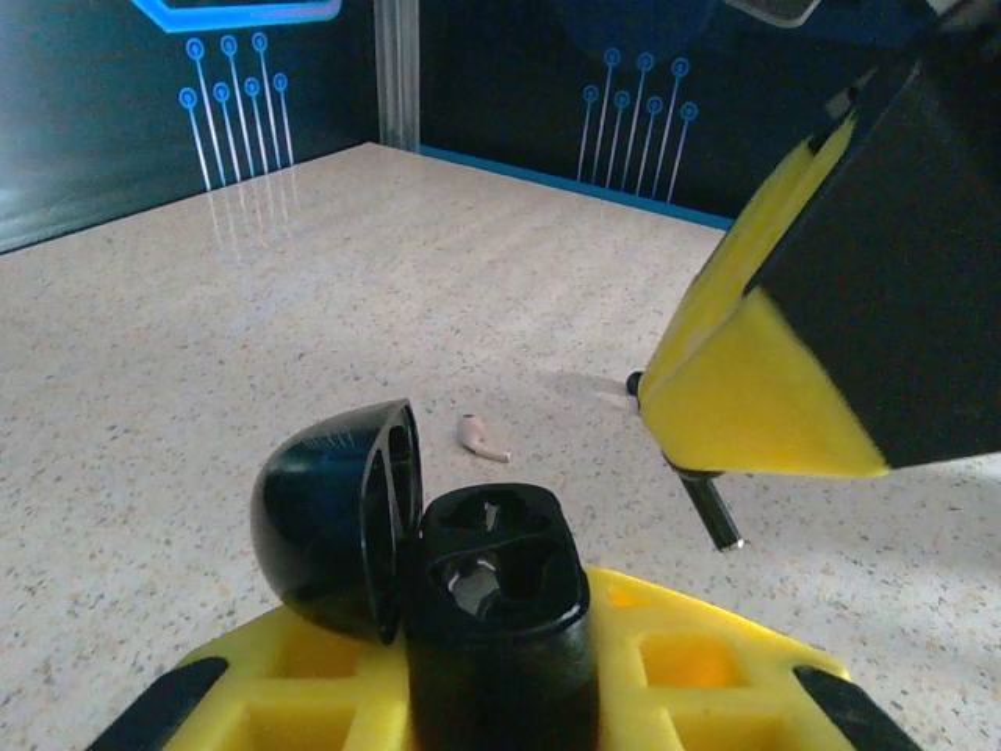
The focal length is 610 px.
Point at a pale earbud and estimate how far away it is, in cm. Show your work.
Position in the image: (471, 431)
Opposite edges: (460, 418), (494, 460)
Apparent span = √((494 - 460)² + (460 - 418)²) = 54 px
True span ≈ 2.8 cm
Distance = focal length · true span / apparent span = 610 · 2.8 / 54 = 31.6 cm
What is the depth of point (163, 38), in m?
0.52
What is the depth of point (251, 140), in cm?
62.6
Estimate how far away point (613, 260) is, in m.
0.53
